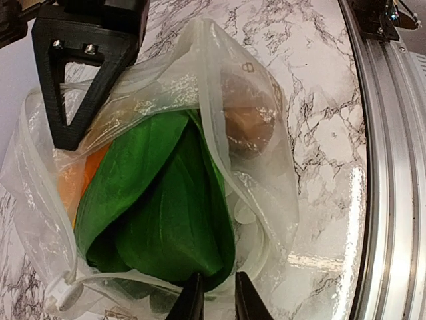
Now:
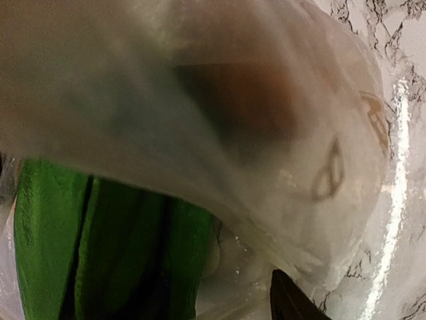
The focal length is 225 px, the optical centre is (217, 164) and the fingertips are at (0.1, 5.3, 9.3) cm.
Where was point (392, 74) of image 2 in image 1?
[305, 151]
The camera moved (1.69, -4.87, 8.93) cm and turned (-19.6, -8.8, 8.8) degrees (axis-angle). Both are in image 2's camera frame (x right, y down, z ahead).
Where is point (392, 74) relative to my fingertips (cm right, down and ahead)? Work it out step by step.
In image 1: (305, 151)
Lens distortion: too large to triangulate
Depth by eye ≈ 8.7 cm
Right of the camera ≈ 9.2 cm
Down from the camera ≈ -4.7 cm
Offset = (right, down, depth) − fingertips = (9.2, -4.7, 8.7) − (0.1, 5.3, 9.3) = (9.1, -10.0, -0.6) cm
Would the fingertips close on that exact spot? no
